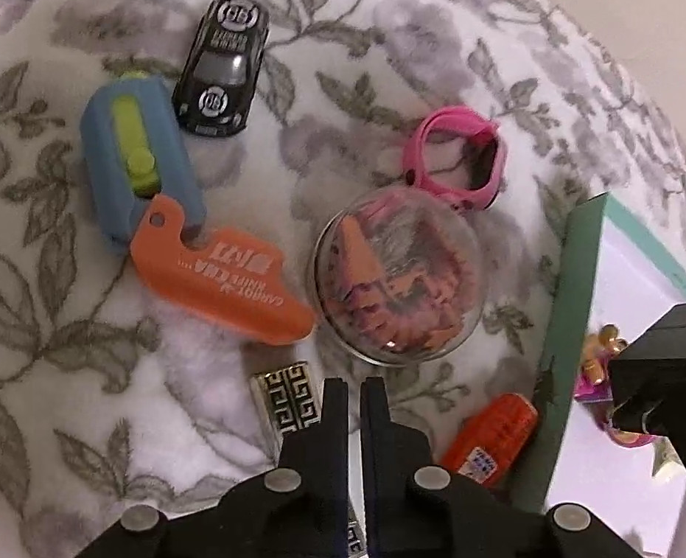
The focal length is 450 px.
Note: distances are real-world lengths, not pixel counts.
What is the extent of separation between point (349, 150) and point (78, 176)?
0.399 ft

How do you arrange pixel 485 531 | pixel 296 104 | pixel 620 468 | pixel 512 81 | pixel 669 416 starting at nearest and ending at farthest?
pixel 485 531
pixel 669 416
pixel 296 104
pixel 620 468
pixel 512 81

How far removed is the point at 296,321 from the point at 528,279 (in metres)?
0.140

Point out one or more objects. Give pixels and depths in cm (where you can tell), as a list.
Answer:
- clear ball (397,285)
- small orange bottle (497,433): 18.2 cm
- blue-and-green case (135,160): 15.1 cm
- black toy car (222,68): 16.8 cm
- pink band (456,156)
- orange carrot knife (224,285): 14.9 cm

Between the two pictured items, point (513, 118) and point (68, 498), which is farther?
point (513, 118)

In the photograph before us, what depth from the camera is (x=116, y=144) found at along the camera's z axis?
0.149 meters

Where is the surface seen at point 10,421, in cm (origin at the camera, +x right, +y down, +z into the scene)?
(-12.2, 5.2, 12.7)

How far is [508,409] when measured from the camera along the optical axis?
0.188 m

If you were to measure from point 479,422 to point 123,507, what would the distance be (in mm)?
151

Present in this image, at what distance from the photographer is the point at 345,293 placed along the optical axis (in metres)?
0.162

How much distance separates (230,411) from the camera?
0.529 ft

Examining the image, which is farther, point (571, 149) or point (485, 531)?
point (571, 149)

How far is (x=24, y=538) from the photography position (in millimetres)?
117

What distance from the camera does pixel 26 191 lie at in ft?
0.481

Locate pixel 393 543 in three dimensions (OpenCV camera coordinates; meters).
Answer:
(0.009, 0.047, 0.071)

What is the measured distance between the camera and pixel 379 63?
22.6cm

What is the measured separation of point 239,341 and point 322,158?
3.53 inches

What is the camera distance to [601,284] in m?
0.253
